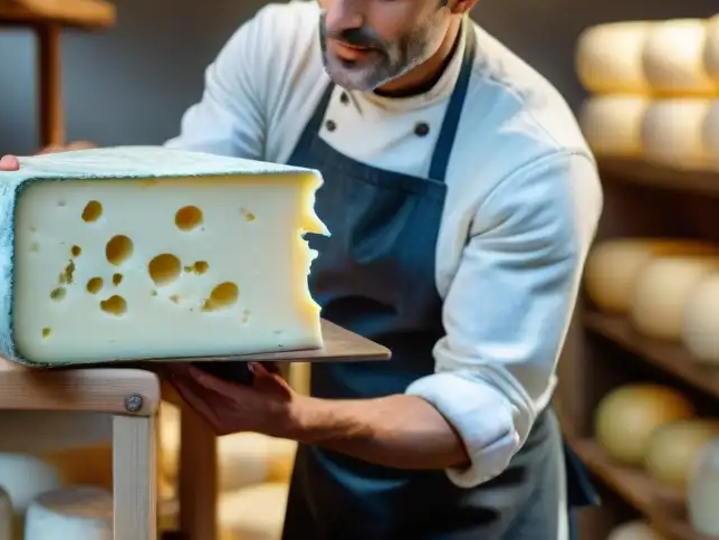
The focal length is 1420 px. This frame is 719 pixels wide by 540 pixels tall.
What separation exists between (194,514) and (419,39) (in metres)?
0.91

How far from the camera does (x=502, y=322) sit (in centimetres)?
188

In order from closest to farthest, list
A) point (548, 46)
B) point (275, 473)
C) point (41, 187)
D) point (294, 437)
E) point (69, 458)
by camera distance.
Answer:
point (41, 187), point (294, 437), point (69, 458), point (275, 473), point (548, 46)

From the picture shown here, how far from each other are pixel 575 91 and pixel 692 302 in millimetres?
1048

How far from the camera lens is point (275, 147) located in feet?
7.03

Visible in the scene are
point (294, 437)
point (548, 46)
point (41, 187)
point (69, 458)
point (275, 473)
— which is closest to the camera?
point (41, 187)

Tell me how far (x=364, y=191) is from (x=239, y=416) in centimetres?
61

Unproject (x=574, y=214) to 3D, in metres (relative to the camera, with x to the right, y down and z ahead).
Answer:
(0.29, -0.07, 1.91)

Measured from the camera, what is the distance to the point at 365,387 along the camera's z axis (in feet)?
6.89

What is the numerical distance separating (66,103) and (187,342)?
243 cm

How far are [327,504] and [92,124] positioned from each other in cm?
184

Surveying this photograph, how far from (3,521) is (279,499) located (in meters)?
1.55

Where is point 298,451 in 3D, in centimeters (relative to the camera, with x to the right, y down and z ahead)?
(-10, 29, 226)

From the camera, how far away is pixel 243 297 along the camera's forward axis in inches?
53.2

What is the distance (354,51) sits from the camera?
1805mm

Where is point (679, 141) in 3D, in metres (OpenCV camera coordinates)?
(0.69, -0.28, 3.11)

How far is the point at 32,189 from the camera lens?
1.25 metres

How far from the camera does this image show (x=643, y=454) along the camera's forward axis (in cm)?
341

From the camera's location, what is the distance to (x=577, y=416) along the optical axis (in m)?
3.73

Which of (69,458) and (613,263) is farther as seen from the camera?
(613,263)

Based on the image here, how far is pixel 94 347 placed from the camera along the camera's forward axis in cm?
130

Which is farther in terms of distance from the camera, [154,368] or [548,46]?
[548,46]

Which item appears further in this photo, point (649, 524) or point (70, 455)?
point (649, 524)
